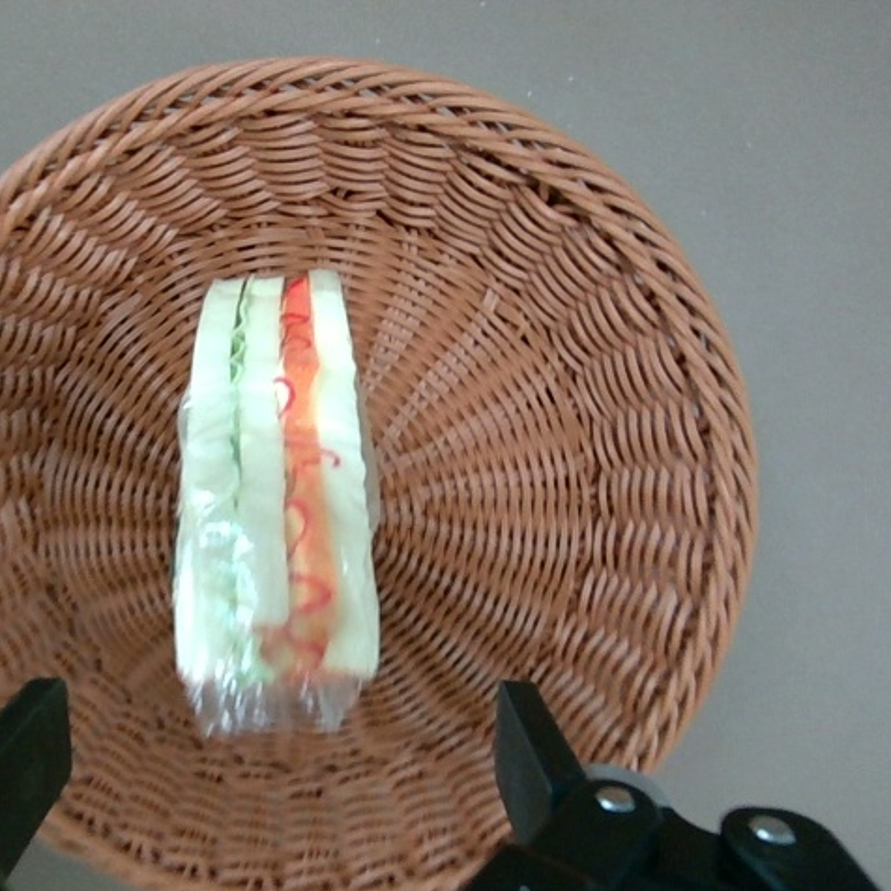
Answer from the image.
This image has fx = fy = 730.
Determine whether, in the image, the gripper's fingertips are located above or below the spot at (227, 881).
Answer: Above.
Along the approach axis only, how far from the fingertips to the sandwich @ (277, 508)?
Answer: ~0.029 meters.
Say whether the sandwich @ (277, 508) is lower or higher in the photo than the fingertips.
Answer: Higher.
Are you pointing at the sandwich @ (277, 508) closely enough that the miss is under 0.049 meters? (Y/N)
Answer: Y.
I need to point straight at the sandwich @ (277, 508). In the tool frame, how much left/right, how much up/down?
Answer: 0.004 meters to the left / 0.036 meters up.
